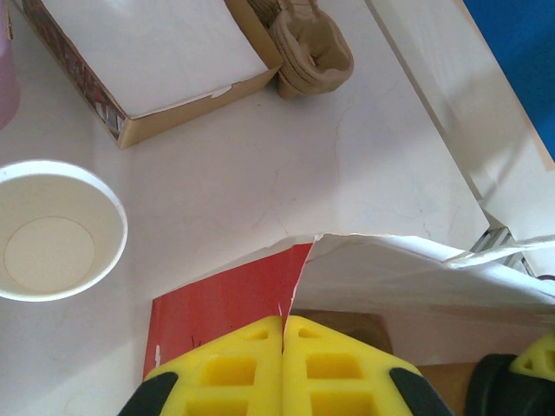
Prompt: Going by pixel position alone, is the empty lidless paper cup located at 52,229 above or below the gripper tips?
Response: above

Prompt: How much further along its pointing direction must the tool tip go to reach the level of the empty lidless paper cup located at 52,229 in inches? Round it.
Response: 7 inches

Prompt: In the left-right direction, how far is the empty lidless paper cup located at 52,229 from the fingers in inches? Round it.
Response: left by 7 inches

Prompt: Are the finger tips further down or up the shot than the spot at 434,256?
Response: down

